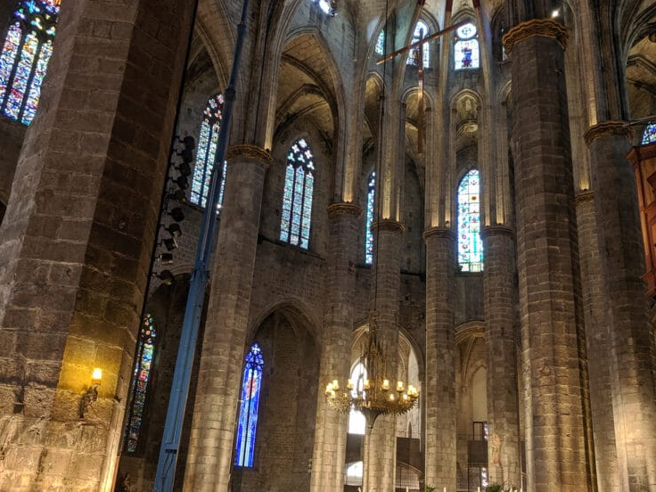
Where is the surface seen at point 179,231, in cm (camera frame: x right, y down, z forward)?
(-236, -24, 1088)

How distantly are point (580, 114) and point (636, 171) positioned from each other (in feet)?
32.9

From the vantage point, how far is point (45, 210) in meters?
6.45

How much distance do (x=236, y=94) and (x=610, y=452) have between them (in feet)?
44.2

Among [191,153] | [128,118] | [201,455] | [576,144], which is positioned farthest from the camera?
[576,144]

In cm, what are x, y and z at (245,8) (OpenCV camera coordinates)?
(-171, -496, 1418)

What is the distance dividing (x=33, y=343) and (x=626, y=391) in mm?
12722

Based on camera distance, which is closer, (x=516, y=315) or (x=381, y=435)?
(x=381, y=435)

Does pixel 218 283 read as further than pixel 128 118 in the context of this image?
Yes

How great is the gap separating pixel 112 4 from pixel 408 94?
1818 centimetres

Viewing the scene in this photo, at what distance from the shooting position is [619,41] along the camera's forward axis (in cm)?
1832

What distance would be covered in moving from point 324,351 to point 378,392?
15.2 ft

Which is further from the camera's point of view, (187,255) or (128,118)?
(187,255)

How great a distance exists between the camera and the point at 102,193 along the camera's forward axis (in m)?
6.59

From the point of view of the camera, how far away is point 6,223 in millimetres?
6744

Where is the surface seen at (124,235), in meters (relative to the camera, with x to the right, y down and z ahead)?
(-1.98, -0.10, 6.66)

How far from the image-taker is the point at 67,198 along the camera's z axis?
653 cm

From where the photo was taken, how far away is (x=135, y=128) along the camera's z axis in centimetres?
697

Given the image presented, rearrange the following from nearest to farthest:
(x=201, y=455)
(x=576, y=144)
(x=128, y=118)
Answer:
(x=128, y=118)
(x=201, y=455)
(x=576, y=144)

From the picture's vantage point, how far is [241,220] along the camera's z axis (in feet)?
56.3

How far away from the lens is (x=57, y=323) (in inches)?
241

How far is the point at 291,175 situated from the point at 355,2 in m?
6.96

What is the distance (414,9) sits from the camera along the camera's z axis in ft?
76.3
